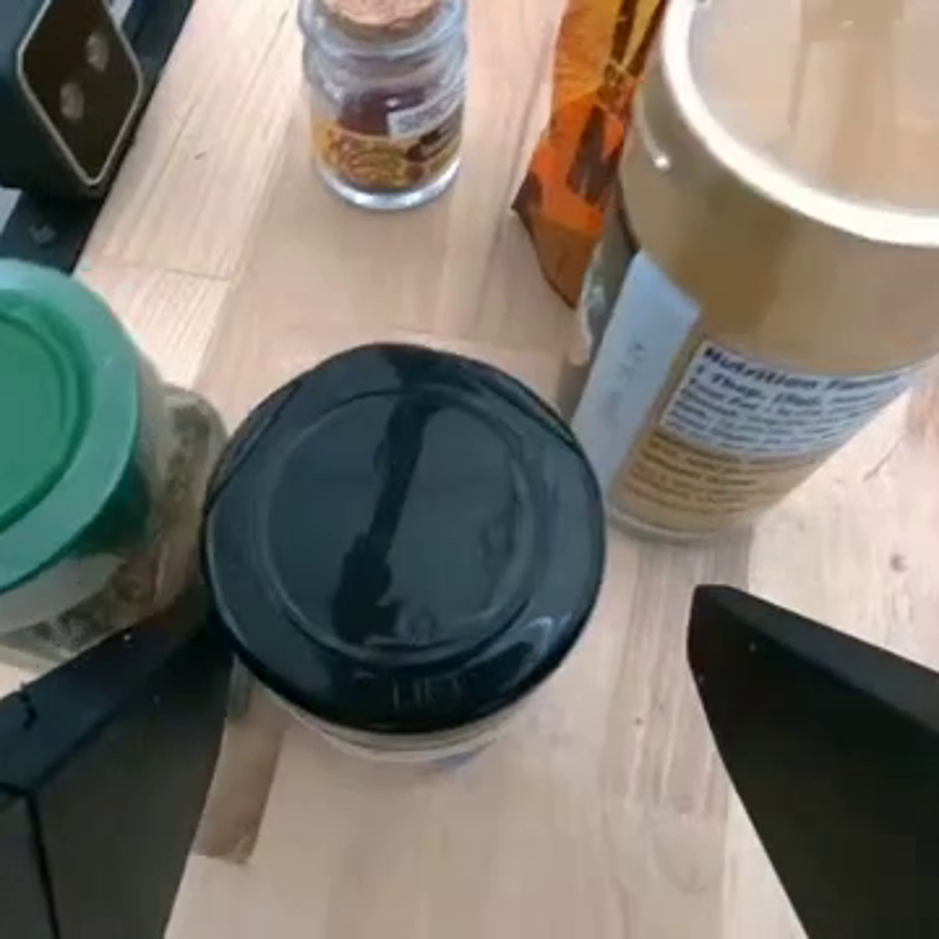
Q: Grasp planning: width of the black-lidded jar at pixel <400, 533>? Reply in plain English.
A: Roughly 0.043 meters.
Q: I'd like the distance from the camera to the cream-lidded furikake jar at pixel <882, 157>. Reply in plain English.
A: I'd estimate 0.101 meters.
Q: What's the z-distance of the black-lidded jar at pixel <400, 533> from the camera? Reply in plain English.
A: That's 0.089 meters.
